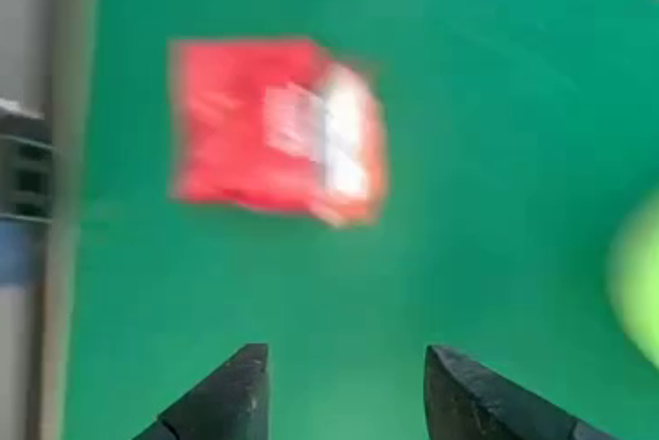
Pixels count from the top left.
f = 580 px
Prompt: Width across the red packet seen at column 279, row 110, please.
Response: ~11.0 cm

